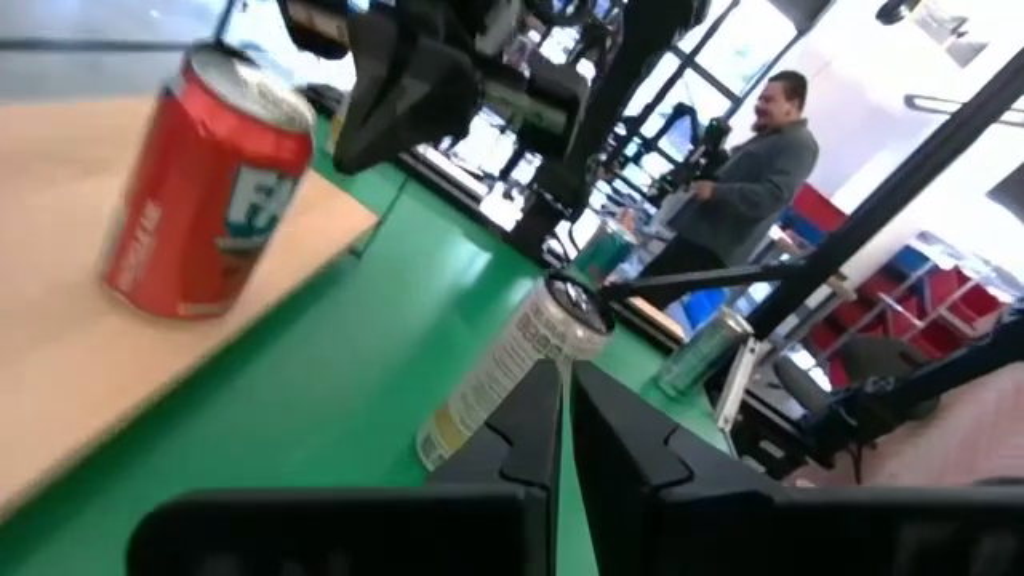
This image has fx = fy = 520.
Please estimate the real-world length of the silver can at (706, 352), taking its longest visible dimension. Reply in plain English.

Taking its longest dimension, the silver can at (706, 352) measures about 149 millimeters.

Which is farther away in this picture, the red can at (226, 154) or the silver can at (706, 352)? Reply in plain English.

Of the red can at (226, 154) and the silver can at (706, 352), the more distant from the viewpoint is the silver can.

longest dimension the red can at (226, 154)
Reply in plain English.

A ruler laid along the red can at (226, 154) would read about 134 millimeters.

I'd like to know the width of the silver can at (706, 352). Reply in plain English.

The physical width of the silver can at (706, 352) comes out to 59 millimeters.

Give the 3D distance separating the red can at (226, 154) and the silver can at (706, 352). Reply in plain English.

Measured point to point, the red can at (226, 154) and the silver can at (706, 352) are 647 millimeters apart.

